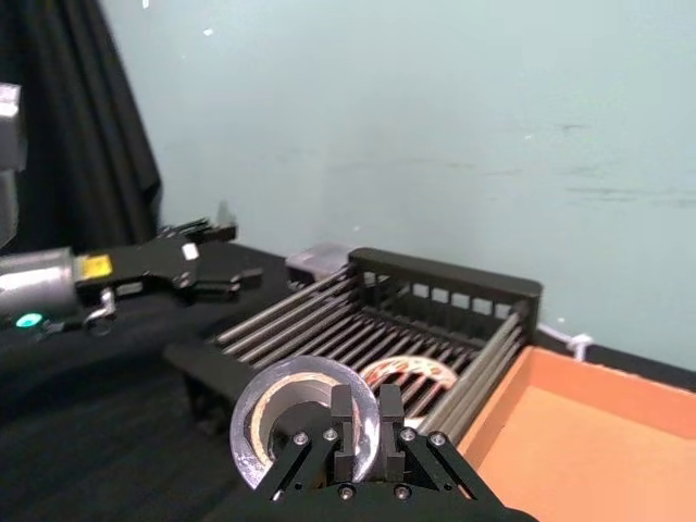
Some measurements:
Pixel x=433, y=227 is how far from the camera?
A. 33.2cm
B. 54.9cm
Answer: B.
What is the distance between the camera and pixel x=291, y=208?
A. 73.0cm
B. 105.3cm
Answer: A.
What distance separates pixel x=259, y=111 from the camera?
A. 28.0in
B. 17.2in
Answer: A.
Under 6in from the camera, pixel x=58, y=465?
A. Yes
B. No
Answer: B.
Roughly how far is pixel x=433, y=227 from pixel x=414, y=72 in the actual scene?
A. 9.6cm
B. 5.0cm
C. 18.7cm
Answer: C.
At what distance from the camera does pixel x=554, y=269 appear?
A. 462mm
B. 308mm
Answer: A.
